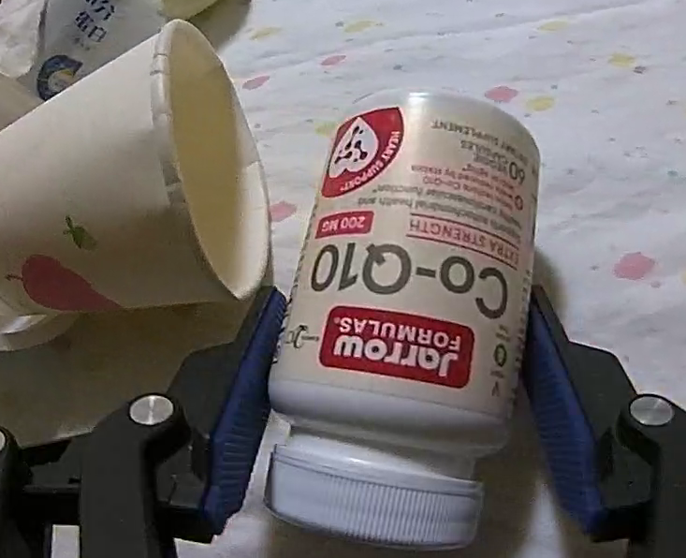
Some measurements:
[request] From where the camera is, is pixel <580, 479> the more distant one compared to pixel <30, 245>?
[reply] nope
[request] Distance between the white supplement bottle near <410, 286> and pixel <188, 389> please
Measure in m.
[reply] 0.04
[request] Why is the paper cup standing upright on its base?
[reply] The paper cup is not standing upright; it is tipped over on its side.
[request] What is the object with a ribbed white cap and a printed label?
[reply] A dietary supplement bottle
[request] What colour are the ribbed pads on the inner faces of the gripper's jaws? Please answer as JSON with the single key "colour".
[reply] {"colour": "blue"}
